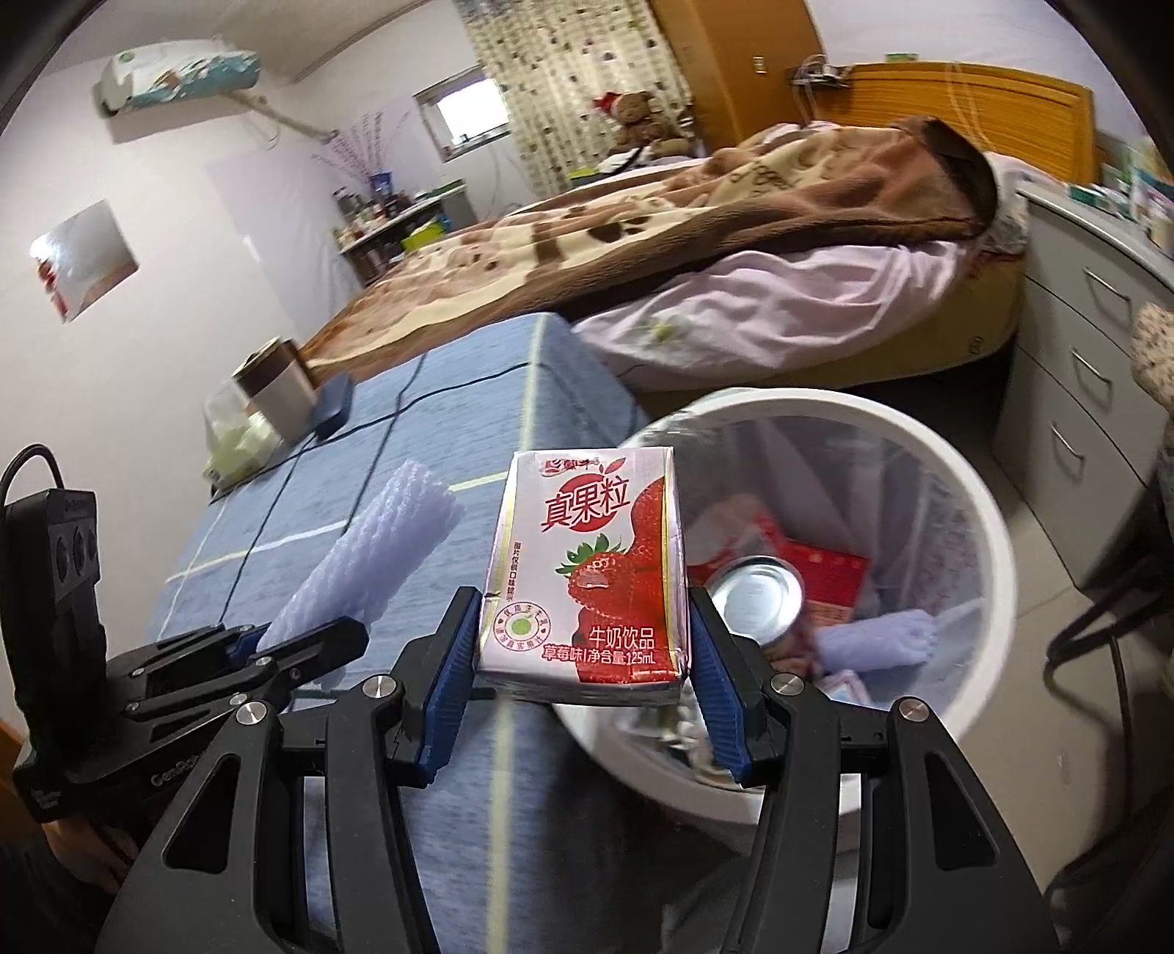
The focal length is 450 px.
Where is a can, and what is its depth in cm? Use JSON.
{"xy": [756, 595], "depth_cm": 19.6}
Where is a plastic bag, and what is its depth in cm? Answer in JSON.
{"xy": [235, 433], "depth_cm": 51.3}
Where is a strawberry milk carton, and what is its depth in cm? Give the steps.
Pixel: (588, 566)
Edge pixels: (487, 578), (683, 575)
Apparent size = √((683 − 487)² + (578 − 575)²) = 196 px
True size ≈ 5.1 cm
Depth = focal length × true size / apparent size = 450 × 5.1 / 196 = 11.7 cm
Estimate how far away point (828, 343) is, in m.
0.504
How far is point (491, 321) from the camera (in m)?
0.600
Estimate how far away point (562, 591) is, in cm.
11.2
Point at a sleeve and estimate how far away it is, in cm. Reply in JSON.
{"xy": [375, 558], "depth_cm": 16.9}
